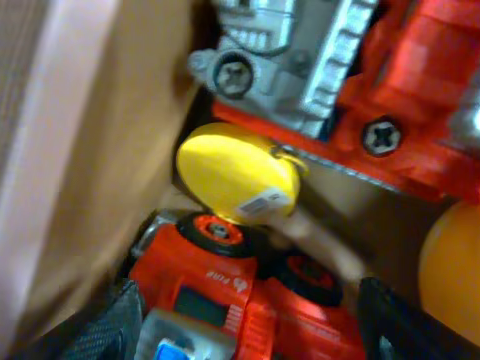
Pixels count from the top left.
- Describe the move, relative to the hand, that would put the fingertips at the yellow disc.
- 0.3 cm to the left, 1.8 cm up, 4.2 cm forward.
